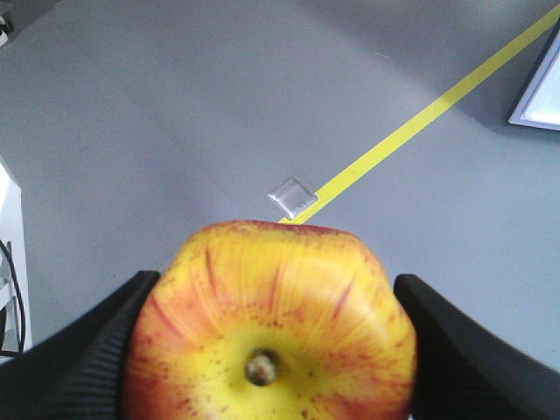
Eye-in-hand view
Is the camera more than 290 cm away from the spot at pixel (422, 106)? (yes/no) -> no
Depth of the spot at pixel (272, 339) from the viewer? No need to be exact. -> The estimated depth of the spot at pixel (272, 339) from the camera is 10 cm.
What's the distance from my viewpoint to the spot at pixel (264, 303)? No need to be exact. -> In this image, the depth of the spot at pixel (264, 303) is roughly 9 cm.
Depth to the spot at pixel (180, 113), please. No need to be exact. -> The distance between the camera and the spot at pixel (180, 113) comes out to 152 cm.
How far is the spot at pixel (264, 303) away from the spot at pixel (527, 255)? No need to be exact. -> distance from the spot at pixel (264, 303) to the spot at pixel (527, 255) is roughly 125 cm
